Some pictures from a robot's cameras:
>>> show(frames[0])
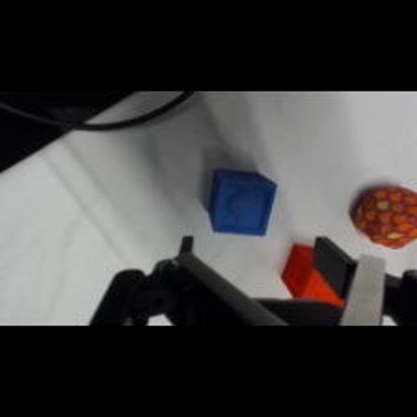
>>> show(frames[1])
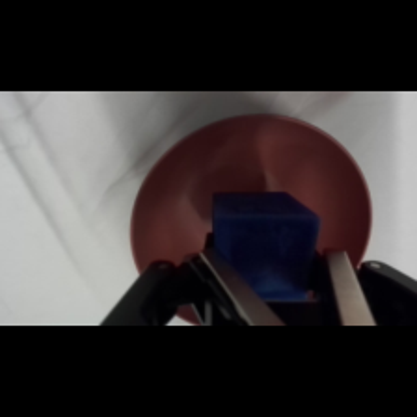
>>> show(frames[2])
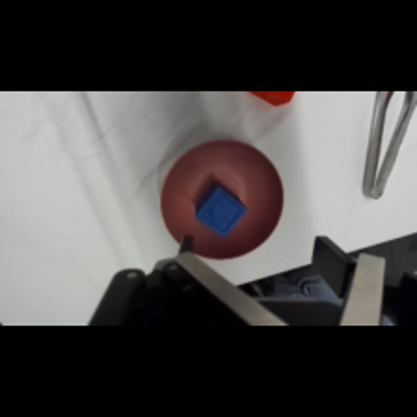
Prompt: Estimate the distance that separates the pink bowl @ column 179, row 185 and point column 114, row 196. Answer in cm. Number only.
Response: 10.9

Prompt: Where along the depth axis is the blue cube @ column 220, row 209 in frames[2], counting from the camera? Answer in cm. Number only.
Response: 33.0

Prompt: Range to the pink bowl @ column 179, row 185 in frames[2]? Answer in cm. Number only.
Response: 34.7

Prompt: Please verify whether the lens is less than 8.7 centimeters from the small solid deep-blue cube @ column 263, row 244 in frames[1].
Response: No.

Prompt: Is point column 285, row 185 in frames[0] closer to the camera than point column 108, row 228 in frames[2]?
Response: Yes.

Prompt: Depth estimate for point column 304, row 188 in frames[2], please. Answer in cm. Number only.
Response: 38.1

